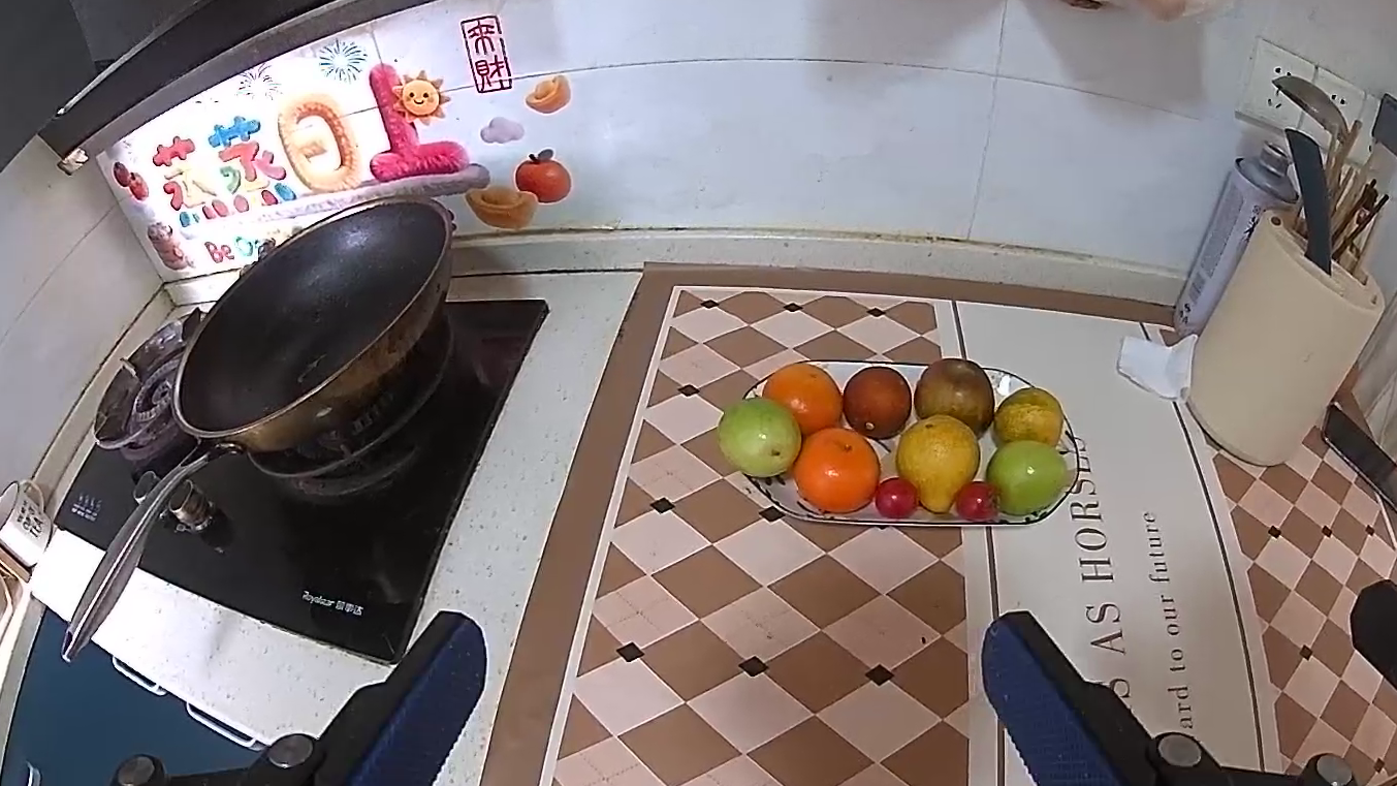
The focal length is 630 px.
Estimate the green apple seen at [757, 434]'s real width, not how big it looks in the image.
5.7 cm.
Between the wok seen at [298, 345] and the green apple seen at [757, 434], which is further from where the shot was taken?
The wok.
is the brown fruit seen at [878, 397] over 10 cm wide
No.
How much distance separates the camera from the cream knife block seen at [1256, 401]?
42.0 cm.
How much is the distance from the brown fruit seen at [878, 397] to the cream knife block seen at [1256, 401]?
36.1 cm.
